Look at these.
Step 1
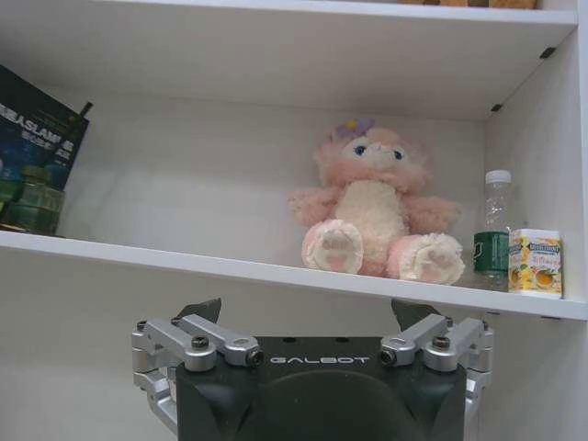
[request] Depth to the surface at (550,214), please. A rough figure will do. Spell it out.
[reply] forty-four centimetres
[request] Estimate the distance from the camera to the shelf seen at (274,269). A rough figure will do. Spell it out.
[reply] thirty-nine centimetres
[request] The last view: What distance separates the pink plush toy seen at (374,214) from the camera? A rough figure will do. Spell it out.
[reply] forty-nine centimetres
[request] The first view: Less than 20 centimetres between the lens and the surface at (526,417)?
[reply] no
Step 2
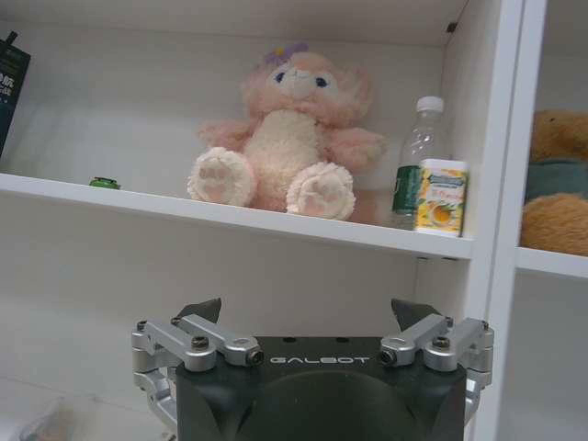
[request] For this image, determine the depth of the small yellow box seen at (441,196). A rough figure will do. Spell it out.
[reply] thirty-six centimetres
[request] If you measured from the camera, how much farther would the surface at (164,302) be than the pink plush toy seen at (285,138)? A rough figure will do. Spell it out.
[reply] fifteen centimetres
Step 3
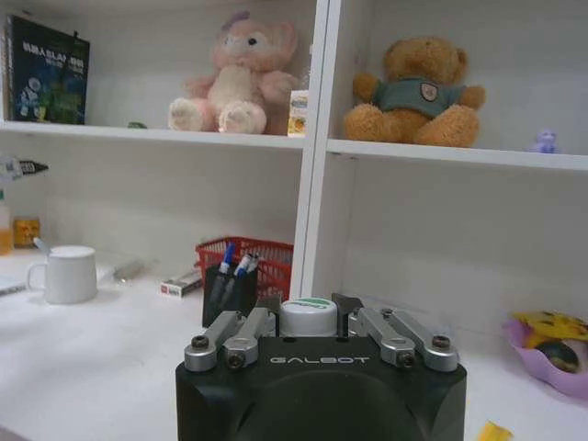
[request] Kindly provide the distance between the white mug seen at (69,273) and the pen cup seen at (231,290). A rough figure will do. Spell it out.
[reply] thirty-three centimetres
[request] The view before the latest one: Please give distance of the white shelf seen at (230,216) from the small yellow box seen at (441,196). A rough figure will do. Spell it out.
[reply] twenty-one centimetres
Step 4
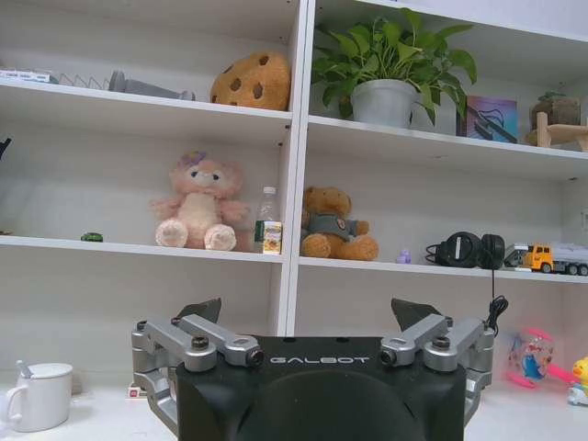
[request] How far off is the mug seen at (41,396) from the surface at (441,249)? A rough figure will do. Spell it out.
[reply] ninety-eight centimetres
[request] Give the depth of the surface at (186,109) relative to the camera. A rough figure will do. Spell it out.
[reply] eighty-five centimetres
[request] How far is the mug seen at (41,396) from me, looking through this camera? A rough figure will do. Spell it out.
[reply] sixty-four centimetres
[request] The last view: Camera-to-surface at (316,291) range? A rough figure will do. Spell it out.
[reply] one hundred eight centimetres
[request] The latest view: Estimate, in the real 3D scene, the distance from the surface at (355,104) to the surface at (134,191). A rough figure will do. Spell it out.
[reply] sixty-seven centimetres
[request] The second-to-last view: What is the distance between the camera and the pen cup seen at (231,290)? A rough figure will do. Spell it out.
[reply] sixty-two centimetres
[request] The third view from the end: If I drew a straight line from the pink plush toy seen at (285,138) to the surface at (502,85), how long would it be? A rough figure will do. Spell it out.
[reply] twenty-four centimetres
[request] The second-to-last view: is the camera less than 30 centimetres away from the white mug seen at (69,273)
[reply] no
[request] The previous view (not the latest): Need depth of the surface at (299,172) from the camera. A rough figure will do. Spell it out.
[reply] eighty-three centimetres
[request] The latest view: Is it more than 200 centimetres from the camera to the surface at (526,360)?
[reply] no
